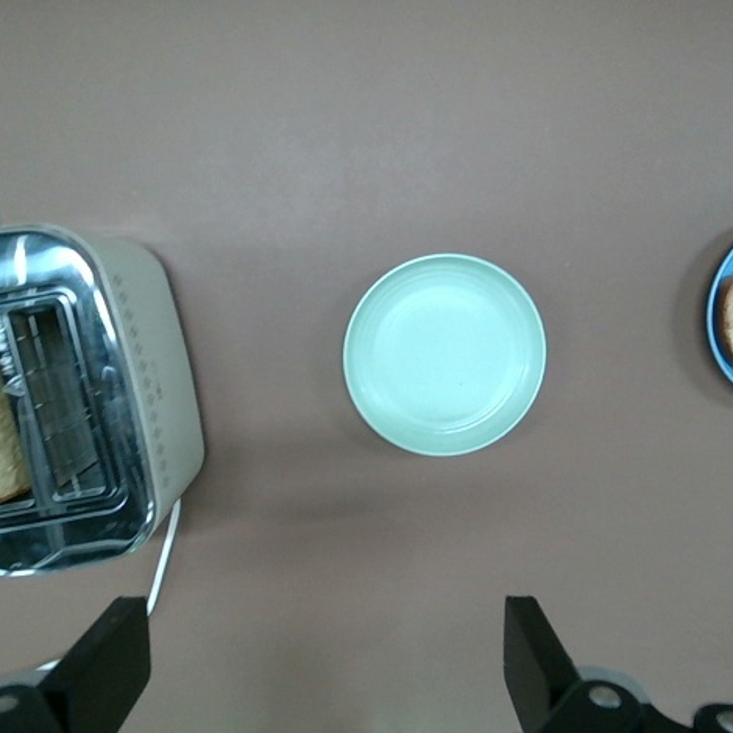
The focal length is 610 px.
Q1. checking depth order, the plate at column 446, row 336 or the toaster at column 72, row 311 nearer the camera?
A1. the toaster

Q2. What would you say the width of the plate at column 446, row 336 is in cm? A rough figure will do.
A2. approx. 20 cm

